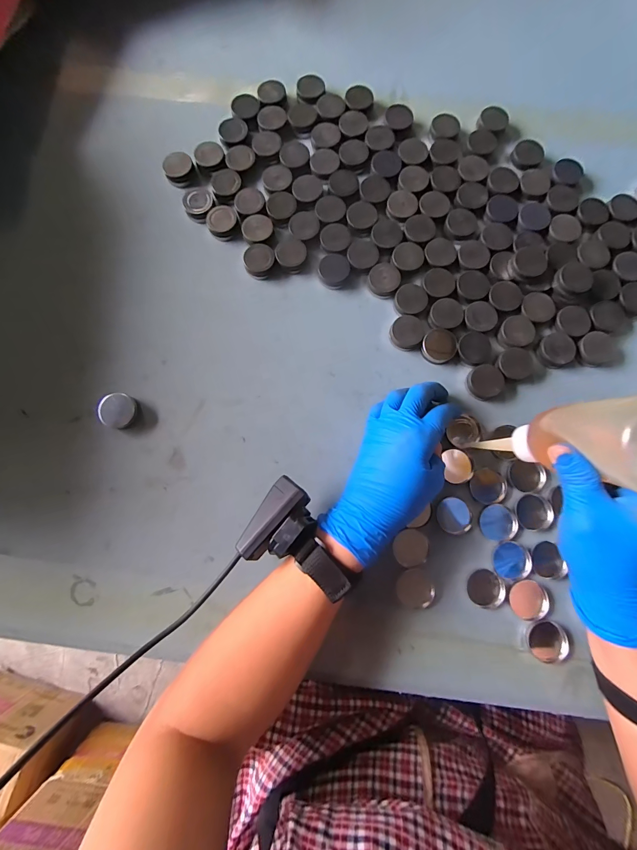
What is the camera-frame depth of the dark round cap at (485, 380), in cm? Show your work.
Opposite edges: (465, 382), (505, 382)
Physical span across the view: about 3.9 cm
Span in pixels = 505 - 465 = 40 px
Focal length: about 340 px
Distance from the camera = focal length * physical span / span in pixels = 340 * 3.9 / 40 = 33.1 cm
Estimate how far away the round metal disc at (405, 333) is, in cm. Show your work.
Opposite edges: (389, 333), (426, 333)
Physical span across the view: about 3.8 cm
Span in pixels = 426 - 389 = 37 px
Distance from the camera = focal length * physical span / span in pixels = 340 * 3.8 / 37 = 34.9 cm
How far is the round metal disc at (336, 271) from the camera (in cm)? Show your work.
Opposite edges: (334, 253), (334, 289)
Physical span across the view: about 3.8 cm
Span in pixels = 289 - 253 = 36 px
Distance from the camera = focal length * physical span / span in pixels = 340 * 3.8 / 36 = 35.9 cm
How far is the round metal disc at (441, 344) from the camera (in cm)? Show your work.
Opposite edges: (439, 328), (439, 365)
Physical span across the view: about 3.7 cm
Span in pixels = 365 - 328 = 37 px
Distance from the camera = focal length * physical span / span in pixels = 340 * 3.7 / 37 = 34.0 cm
